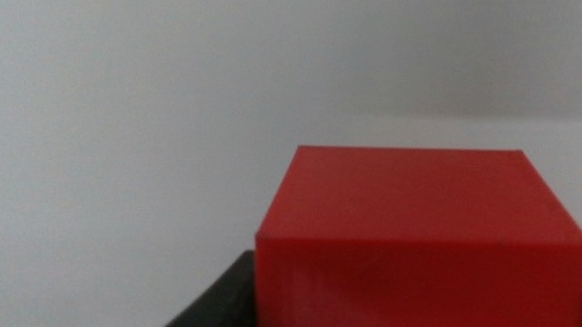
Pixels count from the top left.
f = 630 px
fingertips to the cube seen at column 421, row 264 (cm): 1.8
